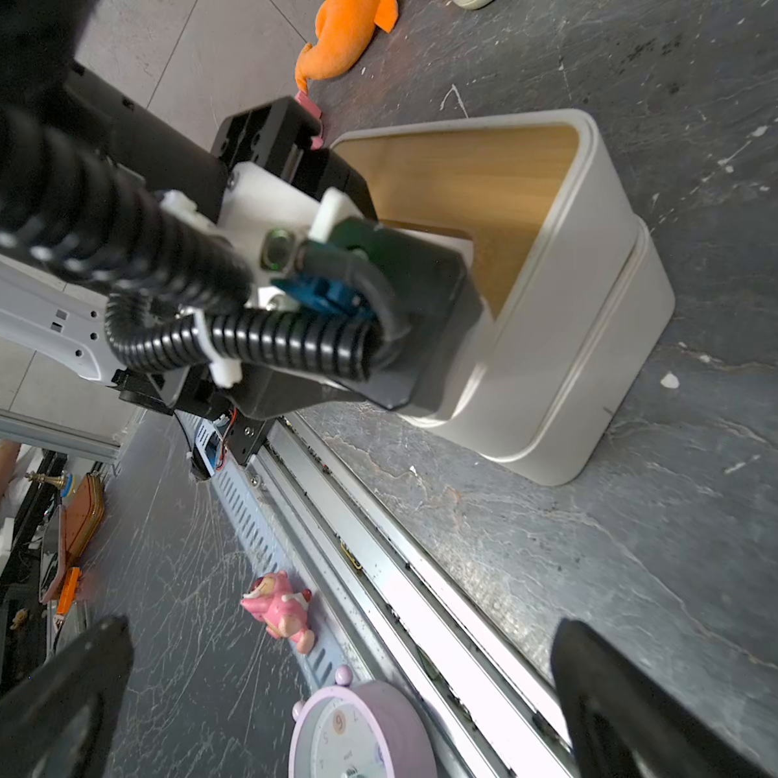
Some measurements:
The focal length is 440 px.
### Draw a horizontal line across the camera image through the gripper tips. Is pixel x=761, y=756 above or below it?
below

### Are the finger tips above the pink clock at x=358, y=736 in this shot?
yes

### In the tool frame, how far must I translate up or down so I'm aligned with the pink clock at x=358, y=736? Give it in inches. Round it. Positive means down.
7

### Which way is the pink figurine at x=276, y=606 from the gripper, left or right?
left

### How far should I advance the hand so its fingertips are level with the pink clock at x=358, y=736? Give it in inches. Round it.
3

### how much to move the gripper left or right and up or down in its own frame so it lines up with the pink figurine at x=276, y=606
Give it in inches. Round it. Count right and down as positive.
(-2, 7)

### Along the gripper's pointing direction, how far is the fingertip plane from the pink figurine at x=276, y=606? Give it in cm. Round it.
15

